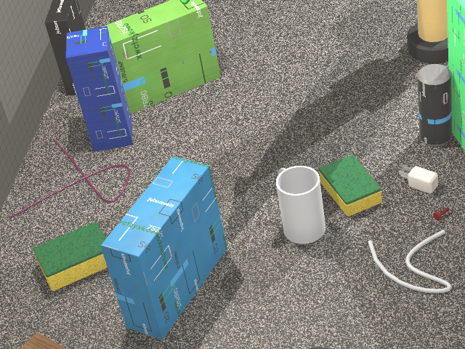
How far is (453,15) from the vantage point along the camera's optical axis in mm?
1675

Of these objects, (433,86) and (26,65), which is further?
(26,65)

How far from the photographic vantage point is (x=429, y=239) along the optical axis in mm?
1663

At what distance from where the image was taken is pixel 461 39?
5.479ft

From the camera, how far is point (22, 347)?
1564 millimetres

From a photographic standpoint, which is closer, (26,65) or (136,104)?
(136,104)

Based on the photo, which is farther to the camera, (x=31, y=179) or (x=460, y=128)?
(x=31, y=179)

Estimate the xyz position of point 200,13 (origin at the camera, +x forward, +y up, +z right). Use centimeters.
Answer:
(195.4, 28.3, -5.6)

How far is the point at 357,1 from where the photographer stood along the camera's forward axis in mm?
2176

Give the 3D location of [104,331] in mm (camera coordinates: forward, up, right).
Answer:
(1629, -230, -188)

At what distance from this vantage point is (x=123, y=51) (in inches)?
75.89

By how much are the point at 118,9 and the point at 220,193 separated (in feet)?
2.066

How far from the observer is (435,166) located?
1.789 meters

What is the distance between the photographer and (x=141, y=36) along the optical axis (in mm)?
1926

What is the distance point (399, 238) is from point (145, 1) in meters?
0.871

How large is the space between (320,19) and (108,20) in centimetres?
43.5

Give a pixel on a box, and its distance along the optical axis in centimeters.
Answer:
(166, 246), 154.5 centimeters

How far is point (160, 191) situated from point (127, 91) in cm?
44.6
